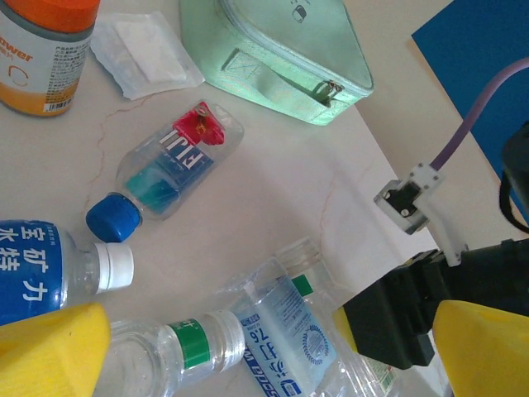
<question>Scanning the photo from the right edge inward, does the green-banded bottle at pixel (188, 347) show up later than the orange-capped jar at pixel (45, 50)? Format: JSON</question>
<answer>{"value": "no"}</answer>
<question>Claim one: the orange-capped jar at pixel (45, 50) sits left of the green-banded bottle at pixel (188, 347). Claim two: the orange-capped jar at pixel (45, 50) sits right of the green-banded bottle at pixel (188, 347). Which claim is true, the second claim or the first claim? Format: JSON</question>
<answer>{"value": "the first claim"}</answer>
